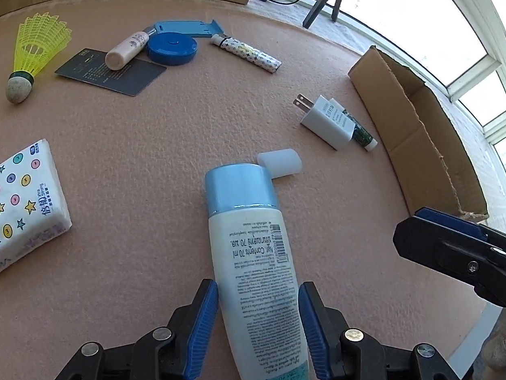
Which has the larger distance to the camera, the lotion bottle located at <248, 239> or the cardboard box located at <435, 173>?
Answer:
The cardboard box
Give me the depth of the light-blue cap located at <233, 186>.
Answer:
13.8 cm
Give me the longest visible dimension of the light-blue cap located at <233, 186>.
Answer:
4.0 cm
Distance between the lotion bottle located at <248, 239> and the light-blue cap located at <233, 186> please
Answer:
3.1 cm
